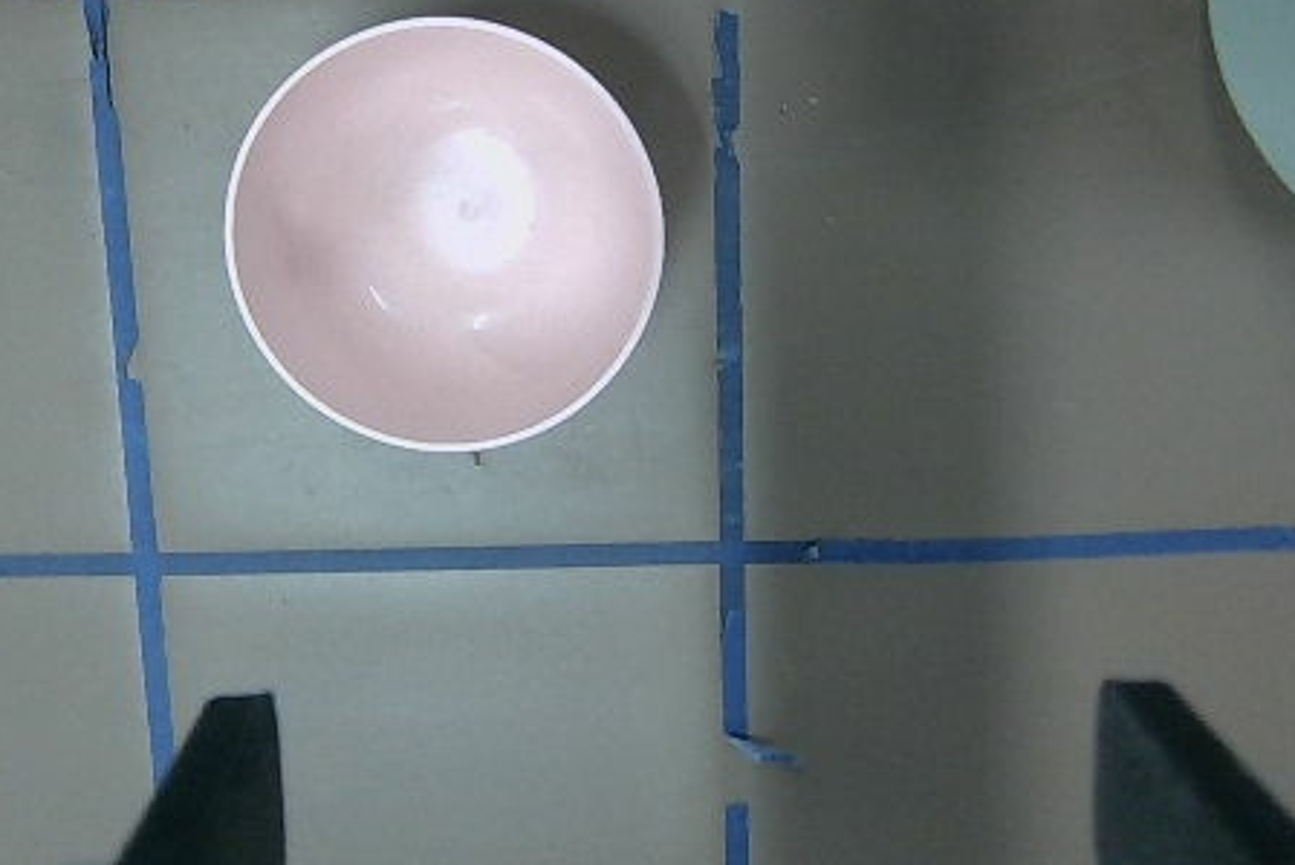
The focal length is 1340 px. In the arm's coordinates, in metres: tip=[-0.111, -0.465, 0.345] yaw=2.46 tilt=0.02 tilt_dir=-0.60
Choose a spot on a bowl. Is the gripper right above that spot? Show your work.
Bowl: pixel (440, 195)
Going straight down, the gripper lands at: (639, 309)
Offset right in the picture ~ -0.075 m
Offset up in the picture ~ 0.037 m
Picture right, in the arm's axes = (cos(yaw), sin(yaw)) = (cos(2.46), sin(2.46)) = (-0.777, 0.630)
Picture up, in the arm's axes = (-sin(yaw), cos(yaw)) = (-0.630, -0.777)
Move = offset right * picture right + offset up * picture up = -0.075 * (-0.777, 0.630) + 0.037 * (-0.630, -0.777) = (0.035, -0.076) m
Goal = tip + move = (-0.111, -0.465) + (0.035, -0.076) = (-0.076, -0.541) m
Length of the move = sqrt(0.035**2 + (-0.076)**2) = 0.084 m
Lined up (within 0.02 m)? 0.084 >= 0.02, so no
